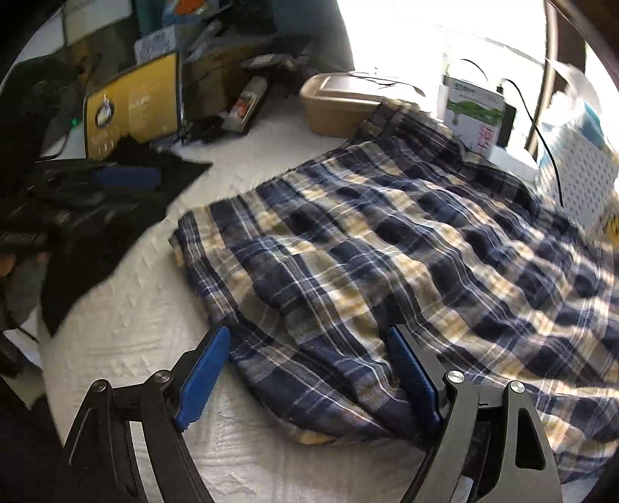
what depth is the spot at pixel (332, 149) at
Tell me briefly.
Roughly 22.9cm.
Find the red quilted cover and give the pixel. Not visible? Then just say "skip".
skip
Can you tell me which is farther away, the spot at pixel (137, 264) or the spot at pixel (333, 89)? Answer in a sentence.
I think the spot at pixel (333, 89).
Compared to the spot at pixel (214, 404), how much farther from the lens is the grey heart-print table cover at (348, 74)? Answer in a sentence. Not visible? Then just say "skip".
skip
